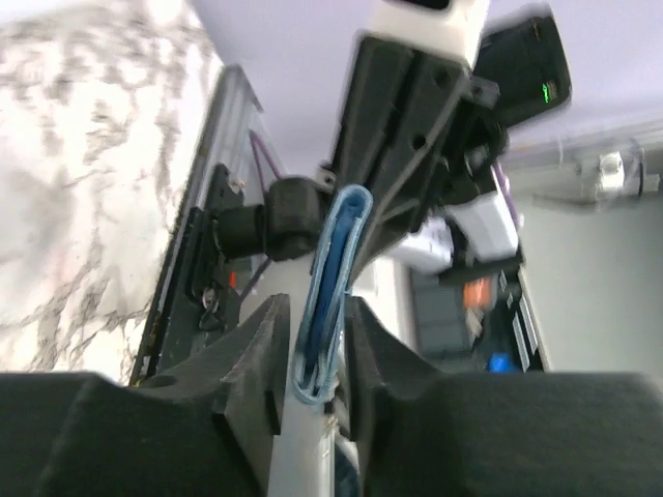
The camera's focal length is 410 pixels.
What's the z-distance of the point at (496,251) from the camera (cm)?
51.5 cm
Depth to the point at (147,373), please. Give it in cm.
35.7 cm
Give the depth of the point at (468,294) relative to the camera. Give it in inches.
99.2 in
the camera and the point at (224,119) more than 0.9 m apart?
no
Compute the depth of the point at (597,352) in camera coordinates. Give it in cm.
231.9 cm
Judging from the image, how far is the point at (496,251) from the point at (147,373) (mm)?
418 mm
